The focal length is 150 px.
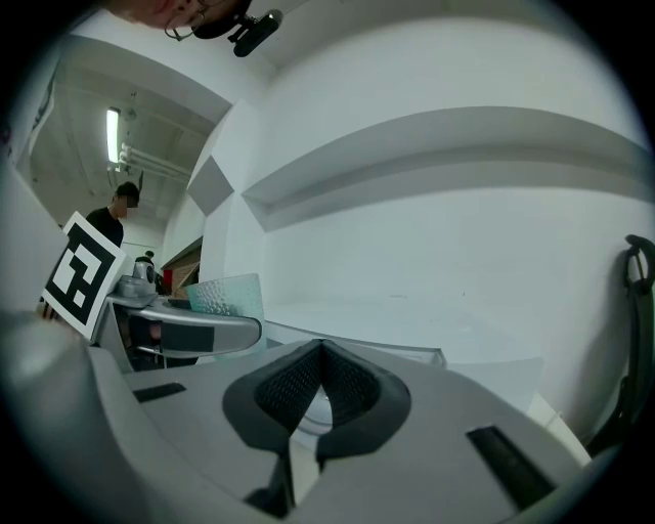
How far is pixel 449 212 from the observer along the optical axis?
1.166ft

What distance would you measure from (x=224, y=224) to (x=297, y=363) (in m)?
0.72

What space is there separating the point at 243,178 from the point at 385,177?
0.62 m

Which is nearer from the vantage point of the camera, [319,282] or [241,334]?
[241,334]

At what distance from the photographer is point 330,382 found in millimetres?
86

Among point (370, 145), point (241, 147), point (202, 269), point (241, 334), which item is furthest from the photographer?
point (202, 269)

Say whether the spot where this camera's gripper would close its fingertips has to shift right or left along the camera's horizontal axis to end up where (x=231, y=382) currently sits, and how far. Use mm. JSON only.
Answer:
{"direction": "left", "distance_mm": 33}

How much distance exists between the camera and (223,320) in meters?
0.10

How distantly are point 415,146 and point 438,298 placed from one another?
0.46m

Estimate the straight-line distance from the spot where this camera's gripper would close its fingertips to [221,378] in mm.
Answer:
69

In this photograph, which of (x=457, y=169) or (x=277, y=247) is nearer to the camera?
(x=457, y=169)

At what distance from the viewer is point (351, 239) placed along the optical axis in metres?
0.50

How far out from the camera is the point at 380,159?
0.46 m

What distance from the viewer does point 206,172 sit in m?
0.57

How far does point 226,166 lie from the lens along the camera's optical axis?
1.842ft

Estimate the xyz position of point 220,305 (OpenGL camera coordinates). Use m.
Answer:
(-0.089, -0.036, -0.111)

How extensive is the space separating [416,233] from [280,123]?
2.349 ft

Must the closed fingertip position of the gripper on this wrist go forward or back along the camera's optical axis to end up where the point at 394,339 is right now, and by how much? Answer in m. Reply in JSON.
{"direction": "forward", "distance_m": 0.052}

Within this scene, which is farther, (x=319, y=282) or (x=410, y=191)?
(x=319, y=282)

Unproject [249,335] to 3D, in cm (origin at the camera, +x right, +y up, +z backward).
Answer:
(-6.3, -5.9, -11.0)

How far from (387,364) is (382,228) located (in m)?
0.44

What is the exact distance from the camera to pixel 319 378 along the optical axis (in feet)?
0.30

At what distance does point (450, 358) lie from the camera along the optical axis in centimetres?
9.3

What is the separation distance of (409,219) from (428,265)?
14.2 cm

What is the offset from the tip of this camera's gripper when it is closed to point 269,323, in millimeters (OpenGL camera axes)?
(-88, -48, -128)

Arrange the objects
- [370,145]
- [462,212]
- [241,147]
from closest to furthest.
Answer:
[462,212], [370,145], [241,147]

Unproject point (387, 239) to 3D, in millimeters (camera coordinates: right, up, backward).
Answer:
(178, 66, -440)
